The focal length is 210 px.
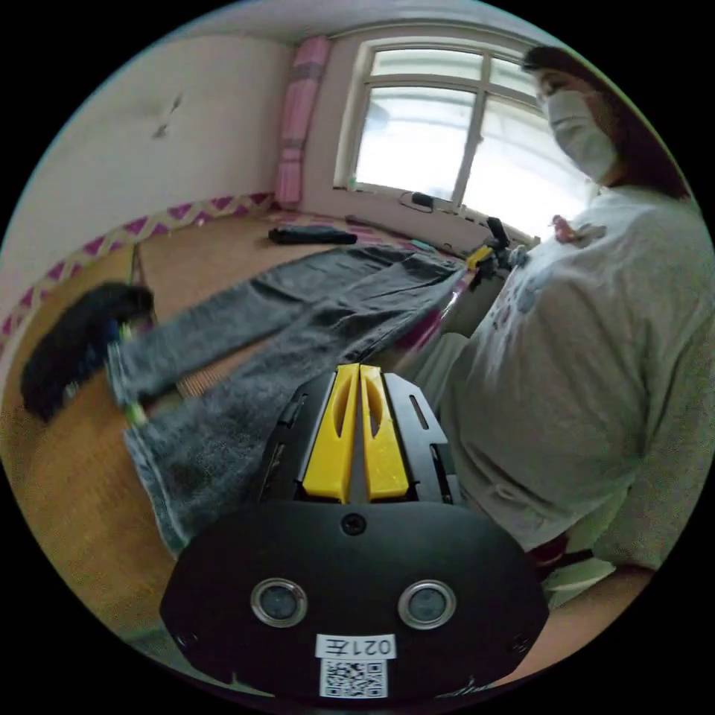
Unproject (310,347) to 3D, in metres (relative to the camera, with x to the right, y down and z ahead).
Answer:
(-0.092, -0.028, 0.369)

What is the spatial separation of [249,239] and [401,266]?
76.7cm

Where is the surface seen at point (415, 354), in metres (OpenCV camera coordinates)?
(0.112, -0.019, 0.429)

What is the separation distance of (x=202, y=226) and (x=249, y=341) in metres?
1.586

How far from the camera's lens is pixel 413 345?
442 mm

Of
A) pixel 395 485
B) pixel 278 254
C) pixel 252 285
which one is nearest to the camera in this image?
pixel 395 485

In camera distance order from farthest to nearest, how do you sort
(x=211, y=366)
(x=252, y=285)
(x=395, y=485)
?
1. (x=252, y=285)
2. (x=211, y=366)
3. (x=395, y=485)

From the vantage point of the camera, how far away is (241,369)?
0.305 m

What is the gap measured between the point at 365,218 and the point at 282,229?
103.3 cm

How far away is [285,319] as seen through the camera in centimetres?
41.9

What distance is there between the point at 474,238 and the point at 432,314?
119.4 cm

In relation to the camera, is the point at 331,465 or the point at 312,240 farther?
the point at 312,240

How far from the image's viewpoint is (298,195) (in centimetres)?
166.4

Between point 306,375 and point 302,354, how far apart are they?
45 millimetres

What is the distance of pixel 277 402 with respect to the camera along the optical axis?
28.1 cm

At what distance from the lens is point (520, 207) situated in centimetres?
99.5

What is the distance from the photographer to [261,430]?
0.250 meters

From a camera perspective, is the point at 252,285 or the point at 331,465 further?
the point at 252,285

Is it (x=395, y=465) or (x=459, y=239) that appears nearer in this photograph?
(x=395, y=465)

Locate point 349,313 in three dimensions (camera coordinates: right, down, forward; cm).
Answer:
(-2.8, -11.2, 46.1)

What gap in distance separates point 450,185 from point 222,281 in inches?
67.87

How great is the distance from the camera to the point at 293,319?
424mm

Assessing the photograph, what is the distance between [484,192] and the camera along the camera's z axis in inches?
42.52
